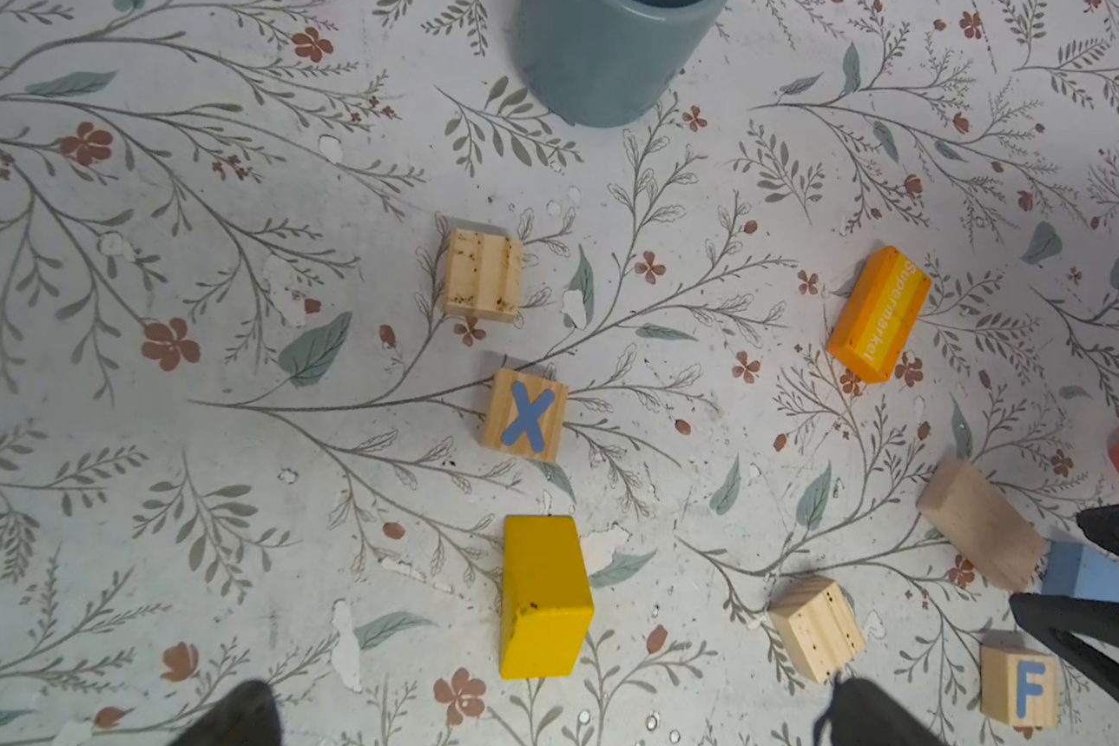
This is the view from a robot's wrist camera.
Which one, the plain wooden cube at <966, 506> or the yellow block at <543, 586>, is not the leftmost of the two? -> the plain wooden cube
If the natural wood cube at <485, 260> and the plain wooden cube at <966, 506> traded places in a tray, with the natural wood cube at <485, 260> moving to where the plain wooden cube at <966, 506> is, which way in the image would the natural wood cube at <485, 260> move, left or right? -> right
